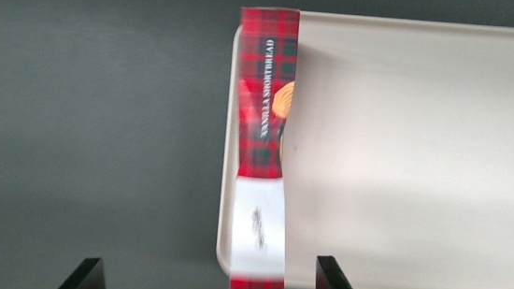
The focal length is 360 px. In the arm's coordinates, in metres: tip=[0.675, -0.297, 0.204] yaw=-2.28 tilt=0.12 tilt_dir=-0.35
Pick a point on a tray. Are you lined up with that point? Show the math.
Tray: pixel (406, 136)
Spot straight below the gripper: (230, 186)
Gap right in the picture ≈ 0.173 m
Gap up in the picture ≈ 0.047 m
Picture right, in the arm's axes = (cos(yaw), sin(yaw)) = (cos(-2.28), sin(-2.28)) = (-0.651, -0.759)
Picture up, in the arm's axes = (-sin(yaw), cos(yaw)) = (0.759, -0.651)
Move = gap right · picture right + gap up · picture up = 0.173 · (-0.651, -0.759) + 0.047 · (0.759, -0.651) = (-0.077, -0.162) m
Goal = tip + move = (0.675, -0.297) + (-0.077, -0.162) = (0.598, -0.459) m
Distance to move = √((-0.077)² + (-0.162)²) = 0.179 m
Lined up (within 0.02 m)? 0.179 ≥ 0.02, so no
